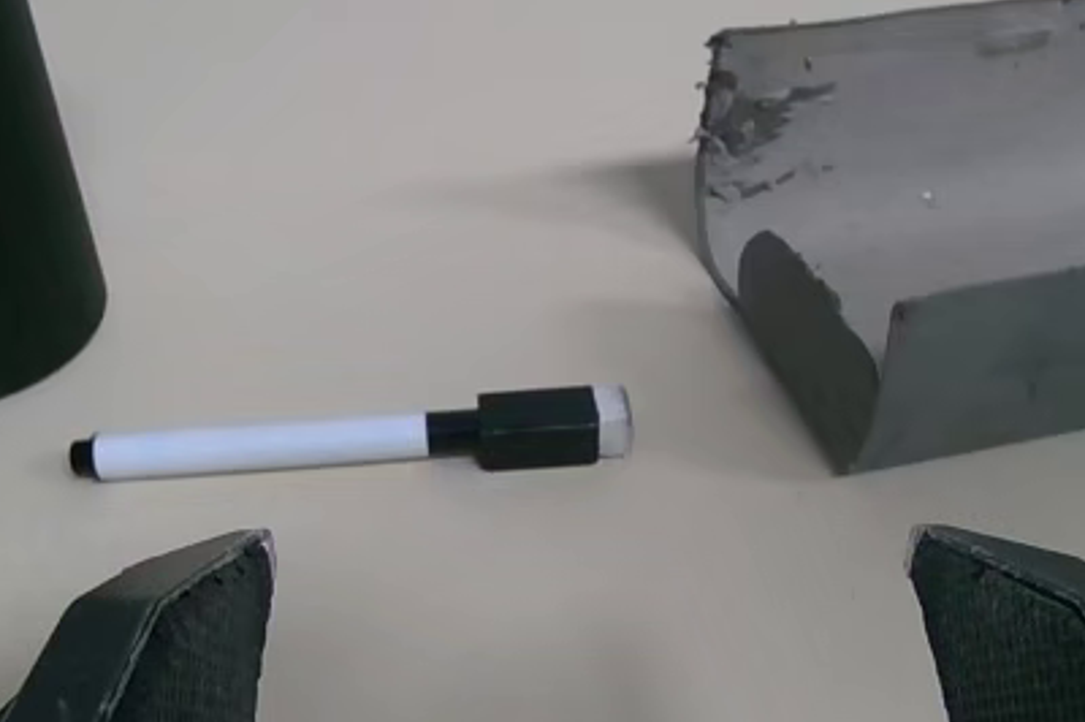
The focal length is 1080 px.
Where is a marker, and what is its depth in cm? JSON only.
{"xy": [538, 427], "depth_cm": 21.1}
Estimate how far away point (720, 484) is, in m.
0.210
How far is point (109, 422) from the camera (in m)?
0.228
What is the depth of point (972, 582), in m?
0.092
